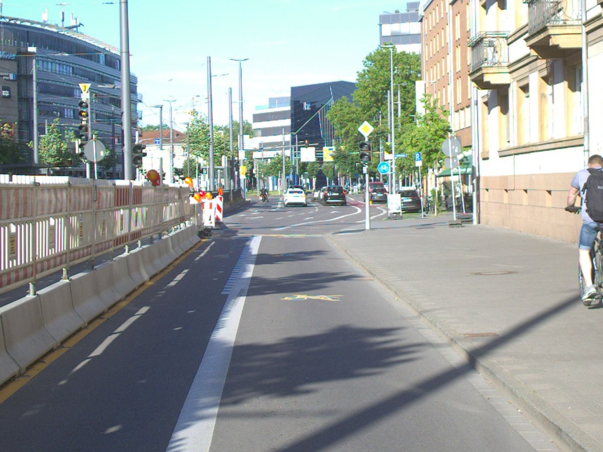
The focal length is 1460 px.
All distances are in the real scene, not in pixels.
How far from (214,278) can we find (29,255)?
1176 centimetres

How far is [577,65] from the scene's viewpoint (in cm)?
3373

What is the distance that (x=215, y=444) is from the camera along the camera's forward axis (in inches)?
353

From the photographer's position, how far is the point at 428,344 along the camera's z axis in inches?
572

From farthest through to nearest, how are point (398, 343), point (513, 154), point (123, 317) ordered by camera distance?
point (513, 154) > point (123, 317) > point (398, 343)

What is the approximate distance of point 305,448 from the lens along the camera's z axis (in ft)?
28.9

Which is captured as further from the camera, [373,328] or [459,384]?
[373,328]

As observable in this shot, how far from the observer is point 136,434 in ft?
30.1

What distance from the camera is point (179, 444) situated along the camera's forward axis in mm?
8935

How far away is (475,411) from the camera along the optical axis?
10297mm

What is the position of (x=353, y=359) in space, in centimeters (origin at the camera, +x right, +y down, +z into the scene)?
(47, 119, 1325)

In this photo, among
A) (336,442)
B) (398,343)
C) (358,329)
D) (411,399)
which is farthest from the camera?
(358,329)

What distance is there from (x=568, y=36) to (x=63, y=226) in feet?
61.2

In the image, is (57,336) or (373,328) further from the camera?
(373,328)

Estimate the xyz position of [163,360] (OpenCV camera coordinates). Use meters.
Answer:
(-1.24, 1.20, 13.09)

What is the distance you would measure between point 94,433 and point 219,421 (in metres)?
0.91

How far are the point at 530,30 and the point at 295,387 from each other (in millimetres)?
30162

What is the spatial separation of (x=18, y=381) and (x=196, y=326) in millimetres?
5079

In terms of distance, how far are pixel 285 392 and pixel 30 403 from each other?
6.42 feet

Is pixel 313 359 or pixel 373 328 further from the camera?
pixel 373 328

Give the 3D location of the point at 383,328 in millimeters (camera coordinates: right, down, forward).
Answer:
(923, 1138, 16384)

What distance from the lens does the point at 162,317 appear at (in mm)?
17287

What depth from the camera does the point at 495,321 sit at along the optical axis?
16.0m
